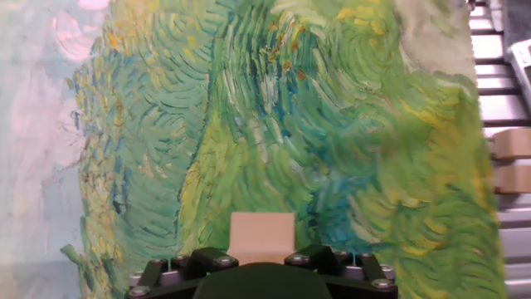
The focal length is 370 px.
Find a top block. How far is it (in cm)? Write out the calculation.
Position in the image: (261, 237)
Edges: (230, 237), (294, 237)
Size in the image = 294 - 230 = 64 px
Physical size: about 5.9 cm
Distance = focal length * physical size / size in the image = 370 * 5.9 / 64 = 34.1 cm
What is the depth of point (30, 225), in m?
0.392
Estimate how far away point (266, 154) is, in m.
0.423
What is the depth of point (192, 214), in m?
0.406
